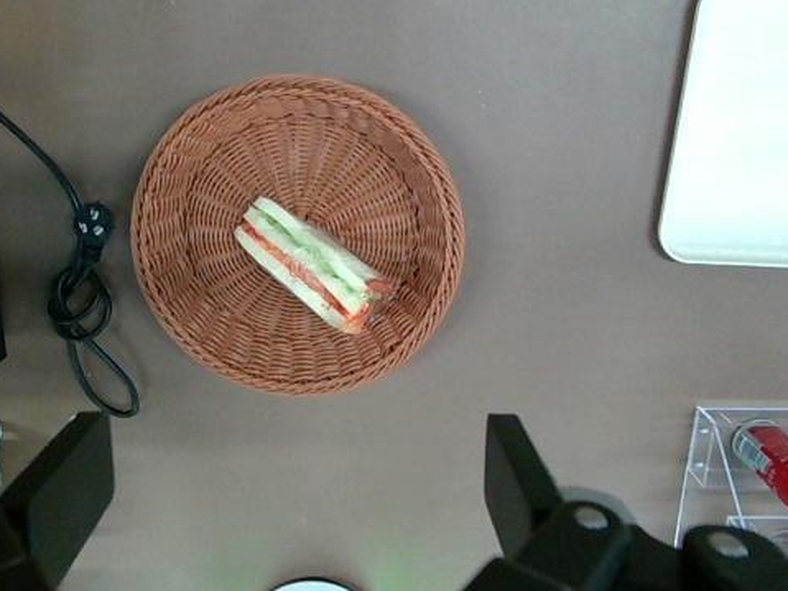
The round woven basket seen at <201, 160> — how far ahead of the fingertips along the approach axis? A rough figure will do.
Answer: 0.43 metres.
The round woven basket seen at <201, 160> sits on which side of the fingers, left or right?
Answer: Left.
in the cam frame, jaws up or down toward the round woven basket seen at <201, 160>
Answer: Up.
